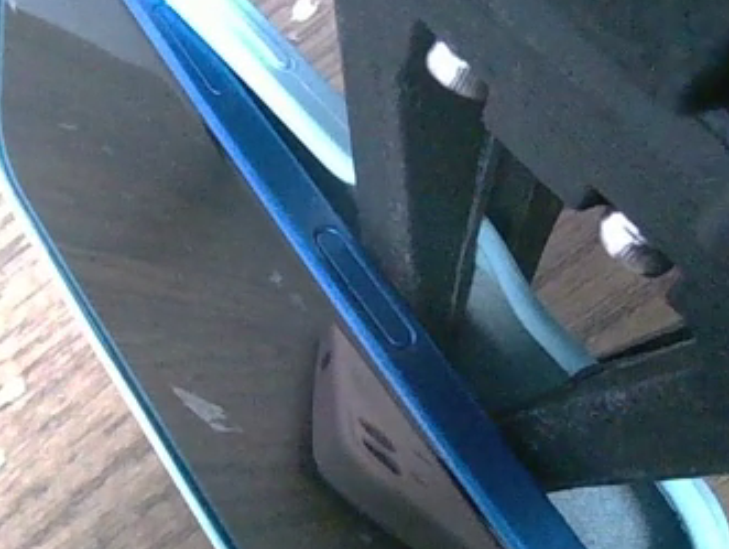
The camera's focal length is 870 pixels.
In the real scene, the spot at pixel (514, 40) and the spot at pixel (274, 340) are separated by 6.4 cm, point to point.
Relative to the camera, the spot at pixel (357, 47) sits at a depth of 8.3 cm.
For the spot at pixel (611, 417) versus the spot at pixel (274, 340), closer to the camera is the spot at pixel (611, 417).
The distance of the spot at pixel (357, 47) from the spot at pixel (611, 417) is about 4.2 cm.
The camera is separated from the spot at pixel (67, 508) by 18.5 cm.
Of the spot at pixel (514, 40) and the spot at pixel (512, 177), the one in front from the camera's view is the spot at pixel (514, 40).
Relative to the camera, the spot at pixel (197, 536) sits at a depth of 17.2 cm.
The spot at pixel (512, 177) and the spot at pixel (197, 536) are 10.7 cm apart.
